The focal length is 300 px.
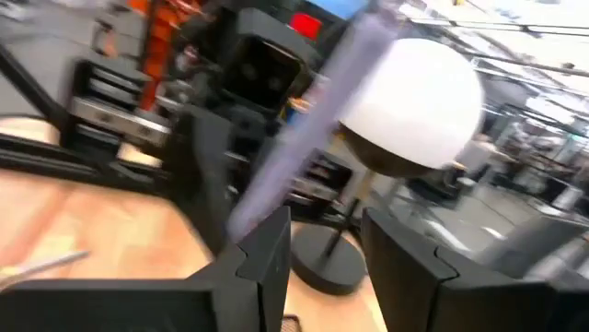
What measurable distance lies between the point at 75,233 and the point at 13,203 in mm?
95

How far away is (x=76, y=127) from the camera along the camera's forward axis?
6.50 inches

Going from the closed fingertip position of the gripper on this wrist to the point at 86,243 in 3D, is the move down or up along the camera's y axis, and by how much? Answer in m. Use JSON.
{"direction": "down", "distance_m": 0.081}

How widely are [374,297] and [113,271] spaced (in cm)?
40.1

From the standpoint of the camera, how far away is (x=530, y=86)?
465.8 cm

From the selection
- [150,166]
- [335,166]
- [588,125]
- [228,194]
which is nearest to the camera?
[228,194]

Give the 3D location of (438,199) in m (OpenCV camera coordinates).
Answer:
(1.393, 0.312, 2.887)

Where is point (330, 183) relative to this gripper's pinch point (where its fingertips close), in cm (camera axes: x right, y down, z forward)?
(1.6, -0.6, 11.3)

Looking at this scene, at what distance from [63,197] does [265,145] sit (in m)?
0.42

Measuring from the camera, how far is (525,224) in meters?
1.18

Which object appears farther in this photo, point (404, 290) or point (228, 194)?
point (228, 194)

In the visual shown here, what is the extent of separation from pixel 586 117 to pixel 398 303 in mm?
6131

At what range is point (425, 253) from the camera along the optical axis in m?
0.07

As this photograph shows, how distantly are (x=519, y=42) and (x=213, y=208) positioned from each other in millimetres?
5876

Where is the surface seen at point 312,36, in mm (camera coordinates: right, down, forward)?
(110, -876, 1977)

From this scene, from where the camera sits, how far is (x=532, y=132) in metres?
4.73

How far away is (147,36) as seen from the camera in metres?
2.05

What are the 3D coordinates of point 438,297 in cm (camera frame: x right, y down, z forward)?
(2.8, 2.5, 5.7)

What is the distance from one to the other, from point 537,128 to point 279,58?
5.97 metres

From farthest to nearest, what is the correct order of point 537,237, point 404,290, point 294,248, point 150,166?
point 537,237 → point 150,166 → point 294,248 → point 404,290

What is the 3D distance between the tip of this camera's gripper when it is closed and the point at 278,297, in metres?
0.04

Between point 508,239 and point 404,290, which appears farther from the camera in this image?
point 508,239

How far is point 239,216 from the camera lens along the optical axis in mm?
125

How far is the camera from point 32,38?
10.533 feet

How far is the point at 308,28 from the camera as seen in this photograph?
1964 mm

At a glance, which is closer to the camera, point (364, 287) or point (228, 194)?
point (228, 194)

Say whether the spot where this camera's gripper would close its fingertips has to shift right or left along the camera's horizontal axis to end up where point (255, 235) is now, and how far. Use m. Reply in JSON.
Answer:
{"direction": "left", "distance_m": 0.021}
